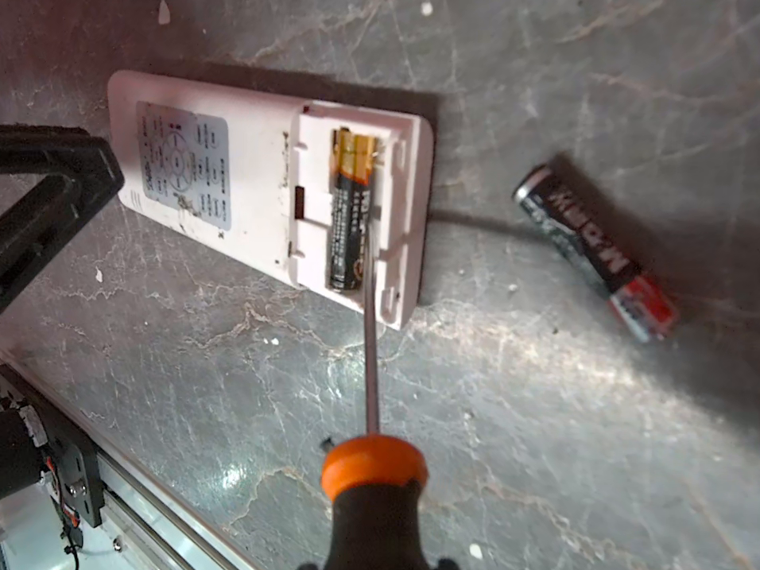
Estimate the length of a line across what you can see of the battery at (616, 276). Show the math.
Physical size ~ 4.2 cm
Edges: (526, 176), (666, 332)
Size in pixels = sqrt((666 - 526)**2 + (332 - 176)**2) = 210 px
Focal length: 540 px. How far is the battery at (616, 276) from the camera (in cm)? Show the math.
Depth = focal length * physical size / size in pixels = 540 * 4.2 / 210 = 10.8 cm
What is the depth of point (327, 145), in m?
0.150
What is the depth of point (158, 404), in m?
0.301
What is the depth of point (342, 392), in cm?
19.3
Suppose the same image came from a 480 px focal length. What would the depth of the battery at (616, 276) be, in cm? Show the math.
Depth = focal length * physical size / size in pixels = 480 * 4.2 / 210 = 9.6 cm
